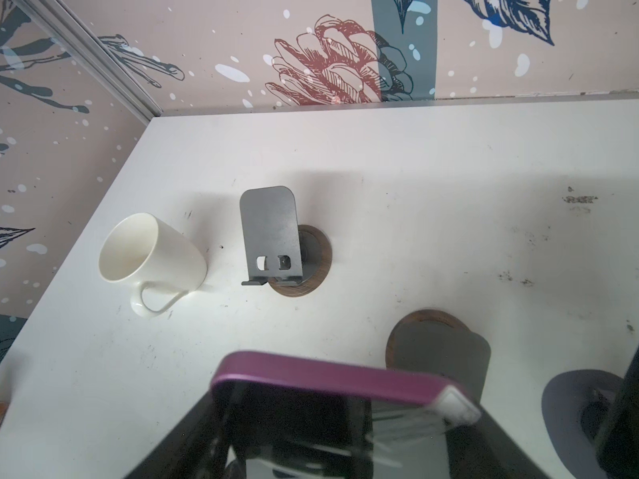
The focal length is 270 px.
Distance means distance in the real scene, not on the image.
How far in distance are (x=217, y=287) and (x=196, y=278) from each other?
3.0cm

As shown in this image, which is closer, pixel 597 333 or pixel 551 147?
pixel 597 333

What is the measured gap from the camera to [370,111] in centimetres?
43.1

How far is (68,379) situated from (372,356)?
43.1 centimetres

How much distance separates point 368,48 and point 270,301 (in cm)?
37.6

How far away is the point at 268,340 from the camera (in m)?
0.33

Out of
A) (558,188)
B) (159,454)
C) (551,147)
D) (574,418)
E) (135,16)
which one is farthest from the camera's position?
(135,16)

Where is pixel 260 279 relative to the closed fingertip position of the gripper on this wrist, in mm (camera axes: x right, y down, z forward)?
(-71, -7, 215)

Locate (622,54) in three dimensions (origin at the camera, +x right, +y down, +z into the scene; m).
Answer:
(0.376, -0.215, 0.303)

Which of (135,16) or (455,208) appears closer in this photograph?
(455,208)

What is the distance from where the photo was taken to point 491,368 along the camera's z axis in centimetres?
24.8

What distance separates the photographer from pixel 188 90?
1.928ft

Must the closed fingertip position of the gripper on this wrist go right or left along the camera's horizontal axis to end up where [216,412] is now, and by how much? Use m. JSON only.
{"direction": "left", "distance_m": 0.036}

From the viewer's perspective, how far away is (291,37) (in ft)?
1.39

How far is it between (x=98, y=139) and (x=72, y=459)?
0.54m

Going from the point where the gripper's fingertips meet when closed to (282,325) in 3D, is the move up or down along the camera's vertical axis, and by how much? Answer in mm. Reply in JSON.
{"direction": "down", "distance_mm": 49}

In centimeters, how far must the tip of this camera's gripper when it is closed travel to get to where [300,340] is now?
23.7

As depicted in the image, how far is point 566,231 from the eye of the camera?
271 millimetres

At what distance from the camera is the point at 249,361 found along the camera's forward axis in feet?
0.24

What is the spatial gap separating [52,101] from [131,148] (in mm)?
147

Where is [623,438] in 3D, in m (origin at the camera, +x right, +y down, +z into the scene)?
(0.181, 0.111, 0.148)

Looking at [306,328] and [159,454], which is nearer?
[159,454]

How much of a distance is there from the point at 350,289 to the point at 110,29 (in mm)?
623

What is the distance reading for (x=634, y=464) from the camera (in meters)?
0.15

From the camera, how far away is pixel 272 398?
7.3 centimetres

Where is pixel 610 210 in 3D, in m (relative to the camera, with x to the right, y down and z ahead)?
(0.312, -0.030, 0.265)

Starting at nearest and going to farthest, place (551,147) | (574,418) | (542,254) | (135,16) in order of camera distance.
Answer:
1. (574,418)
2. (542,254)
3. (551,147)
4. (135,16)
